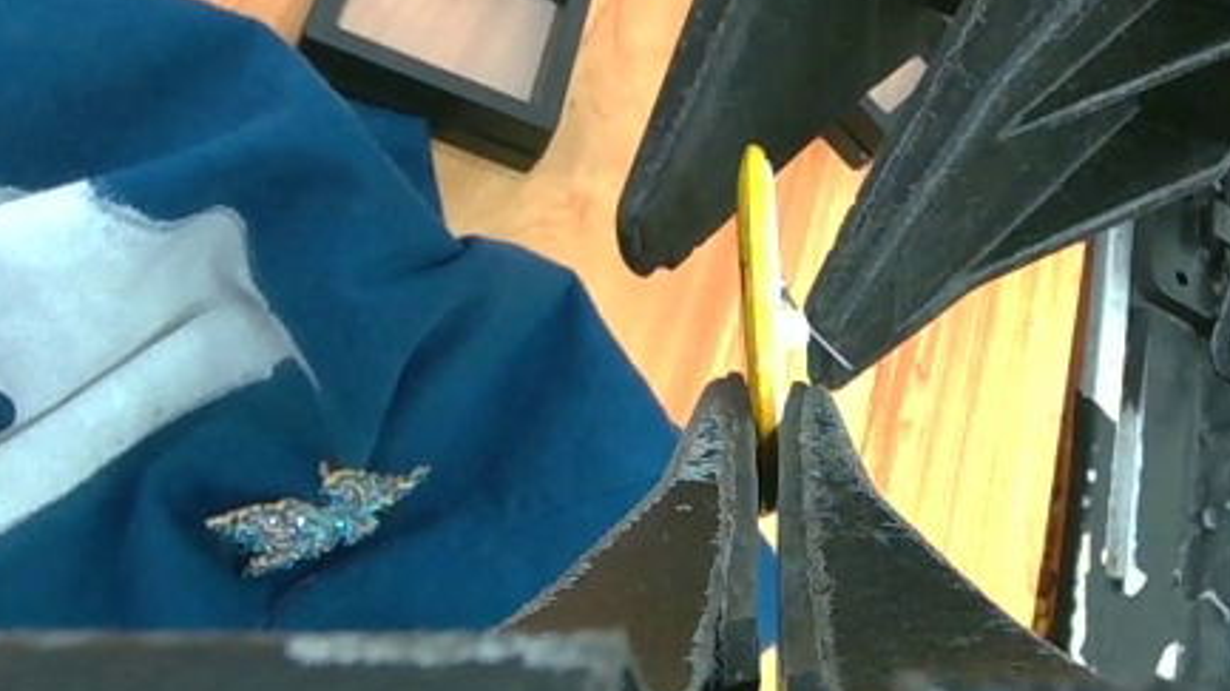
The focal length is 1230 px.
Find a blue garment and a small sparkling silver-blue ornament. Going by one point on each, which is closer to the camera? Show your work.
Blue garment: at (21, 280), depth ≈ 21.1 cm
Small sparkling silver-blue ornament: at (288, 527), depth ≈ 24.1 cm
Depths: 21.1 < 24.1
Closer to the camera: blue garment
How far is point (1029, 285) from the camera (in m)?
0.421
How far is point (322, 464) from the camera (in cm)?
23.8
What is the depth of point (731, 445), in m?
0.117
